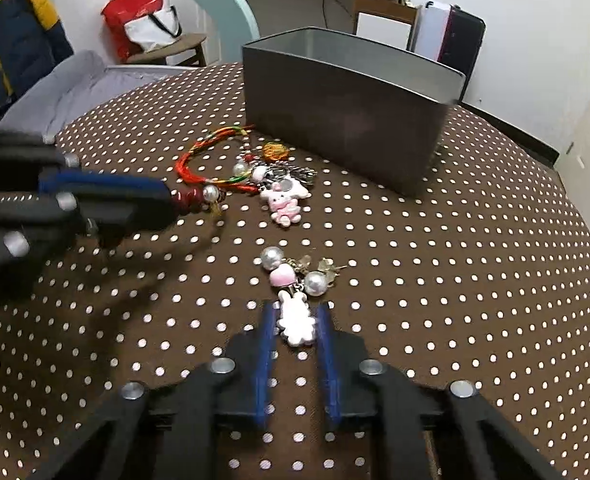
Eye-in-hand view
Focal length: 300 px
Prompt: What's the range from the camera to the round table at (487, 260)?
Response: 15.1cm

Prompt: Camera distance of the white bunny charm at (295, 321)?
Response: 12.0cm

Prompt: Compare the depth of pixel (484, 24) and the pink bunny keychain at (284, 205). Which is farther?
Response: pixel (484, 24)

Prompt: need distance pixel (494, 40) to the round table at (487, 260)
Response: 210.2cm

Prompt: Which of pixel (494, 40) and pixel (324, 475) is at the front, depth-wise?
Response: pixel (324, 475)

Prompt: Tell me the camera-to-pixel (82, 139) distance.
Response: 21.4cm

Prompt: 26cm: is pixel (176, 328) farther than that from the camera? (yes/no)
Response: no

